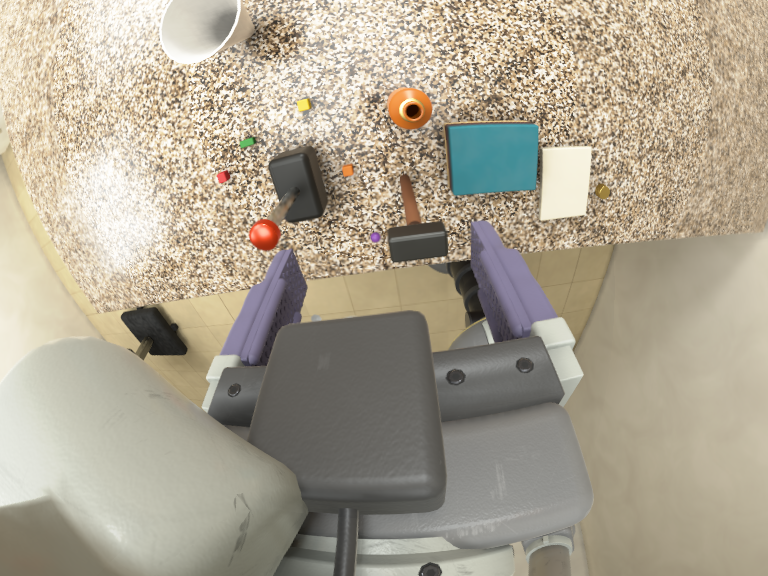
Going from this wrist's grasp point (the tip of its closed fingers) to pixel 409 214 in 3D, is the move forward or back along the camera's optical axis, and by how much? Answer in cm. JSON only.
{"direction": "forward", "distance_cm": 15.0}

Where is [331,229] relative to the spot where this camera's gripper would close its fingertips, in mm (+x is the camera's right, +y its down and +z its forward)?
(-87, -80, 319)

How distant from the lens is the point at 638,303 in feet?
4.368

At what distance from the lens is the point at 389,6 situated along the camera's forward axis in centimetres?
25.6

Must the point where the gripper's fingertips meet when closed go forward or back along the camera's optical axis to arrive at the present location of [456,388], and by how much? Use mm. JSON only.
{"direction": "back", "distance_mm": 93}

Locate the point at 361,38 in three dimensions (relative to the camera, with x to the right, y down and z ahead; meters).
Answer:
(-0.029, -0.327, 0.287)

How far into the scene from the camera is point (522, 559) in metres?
1.624

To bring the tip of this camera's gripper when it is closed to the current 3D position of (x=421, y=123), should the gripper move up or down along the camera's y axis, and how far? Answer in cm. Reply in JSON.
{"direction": "up", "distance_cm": 15.9}

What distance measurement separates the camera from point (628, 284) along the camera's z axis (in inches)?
56.01

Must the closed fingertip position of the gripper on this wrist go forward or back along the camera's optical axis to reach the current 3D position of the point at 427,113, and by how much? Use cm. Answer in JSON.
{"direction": "forward", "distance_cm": 11.4}

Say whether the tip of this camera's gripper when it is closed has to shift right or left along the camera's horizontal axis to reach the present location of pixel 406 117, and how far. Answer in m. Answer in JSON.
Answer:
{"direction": "right", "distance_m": 0.022}

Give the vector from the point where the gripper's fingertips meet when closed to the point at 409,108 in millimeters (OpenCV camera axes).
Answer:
(35, -229, 193)

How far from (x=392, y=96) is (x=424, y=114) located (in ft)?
0.132

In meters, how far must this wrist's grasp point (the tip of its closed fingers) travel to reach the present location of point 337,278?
1.570

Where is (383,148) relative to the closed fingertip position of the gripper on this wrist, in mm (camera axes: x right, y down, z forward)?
(0, -184, 234)

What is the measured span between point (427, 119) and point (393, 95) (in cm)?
4.5

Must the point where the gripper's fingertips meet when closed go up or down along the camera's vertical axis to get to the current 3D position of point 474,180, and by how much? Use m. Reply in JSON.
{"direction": "up", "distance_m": 0.132}

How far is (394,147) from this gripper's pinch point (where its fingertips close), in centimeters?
29.8

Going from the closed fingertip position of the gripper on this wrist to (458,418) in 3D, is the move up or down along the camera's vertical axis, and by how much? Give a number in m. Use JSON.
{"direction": "down", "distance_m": 0.046}

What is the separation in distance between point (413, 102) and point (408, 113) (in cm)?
12.8
